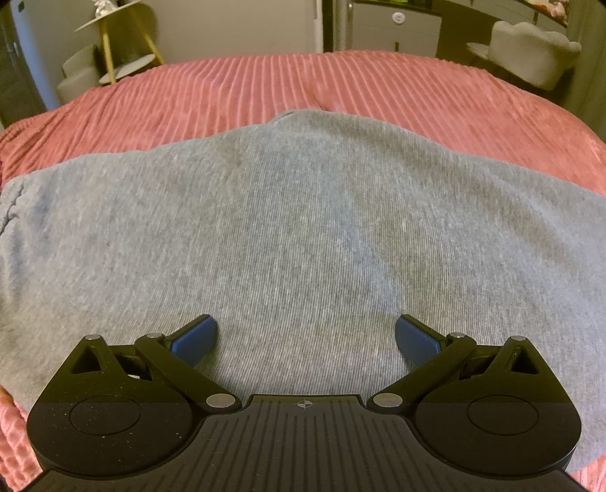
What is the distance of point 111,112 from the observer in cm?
31.9

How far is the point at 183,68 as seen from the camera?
1.175 ft

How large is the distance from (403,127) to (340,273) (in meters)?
0.188

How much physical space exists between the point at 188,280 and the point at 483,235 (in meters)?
0.184

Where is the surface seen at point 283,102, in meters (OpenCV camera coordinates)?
(-0.022, -0.161, 0.278)

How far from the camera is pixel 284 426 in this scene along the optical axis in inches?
2.07

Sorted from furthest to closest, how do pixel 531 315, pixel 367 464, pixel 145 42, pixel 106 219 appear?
1. pixel 145 42
2. pixel 106 219
3. pixel 531 315
4. pixel 367 464

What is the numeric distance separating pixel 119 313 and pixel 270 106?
0.246 meters

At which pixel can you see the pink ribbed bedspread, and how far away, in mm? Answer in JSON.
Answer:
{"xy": [264, 83], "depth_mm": 309}

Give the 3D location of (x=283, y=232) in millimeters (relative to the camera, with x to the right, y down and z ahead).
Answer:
(-11, -11, 158)

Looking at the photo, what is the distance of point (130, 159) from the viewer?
181mm

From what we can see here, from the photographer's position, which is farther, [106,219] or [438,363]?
[106,219]

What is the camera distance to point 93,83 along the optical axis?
117.2 centimetres

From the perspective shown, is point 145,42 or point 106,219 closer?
point 106,219

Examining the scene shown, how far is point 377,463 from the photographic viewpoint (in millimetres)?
42

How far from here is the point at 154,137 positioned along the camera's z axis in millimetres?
264

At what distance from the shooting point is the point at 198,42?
4.308 ft

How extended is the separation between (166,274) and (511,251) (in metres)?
0.217
